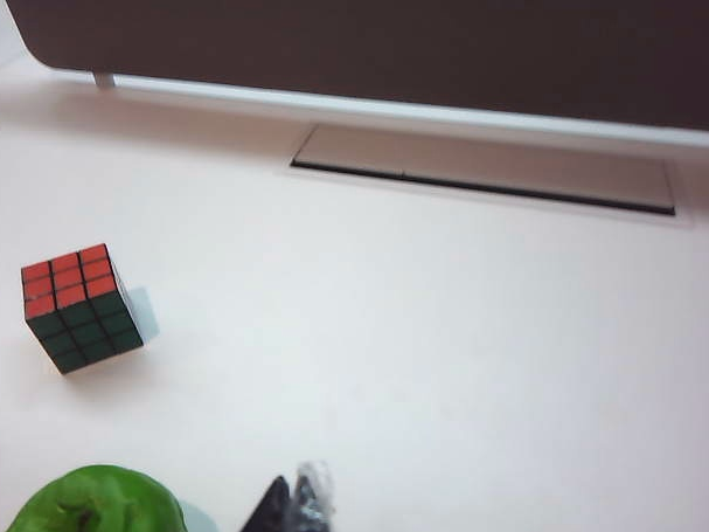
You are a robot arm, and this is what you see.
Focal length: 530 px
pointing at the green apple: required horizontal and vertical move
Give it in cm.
9.8 cm to the left, 12.7 cm down.
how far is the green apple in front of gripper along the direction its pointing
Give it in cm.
Approx. 8.0 cm.
